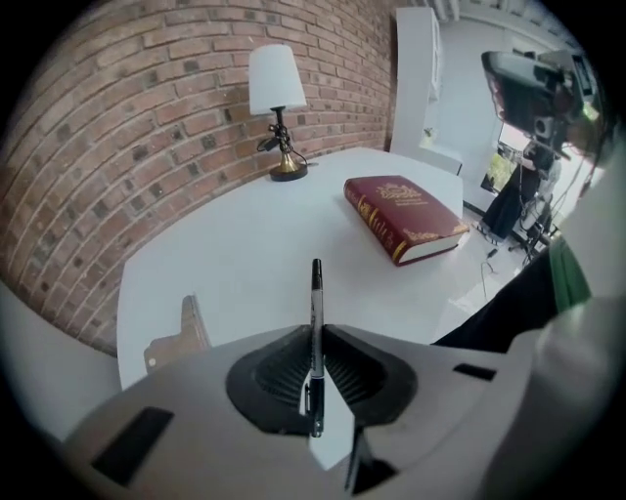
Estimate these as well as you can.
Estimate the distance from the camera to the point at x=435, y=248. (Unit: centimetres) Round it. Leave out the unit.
19
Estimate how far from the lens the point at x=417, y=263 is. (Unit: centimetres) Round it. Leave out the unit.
20
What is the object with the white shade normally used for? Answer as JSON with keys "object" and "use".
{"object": "lamp", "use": "providing light"}
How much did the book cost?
Can't tell from the photo.
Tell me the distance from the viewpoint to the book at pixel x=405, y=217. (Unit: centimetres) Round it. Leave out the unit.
21
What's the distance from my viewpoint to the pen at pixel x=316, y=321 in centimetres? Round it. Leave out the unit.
10
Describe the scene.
A gripper holds a pen over a white table beside a brick wall. On the table are a small lamp with a white shade and a thick dark red book. Some equipment on a stand is visible in the background on the right.
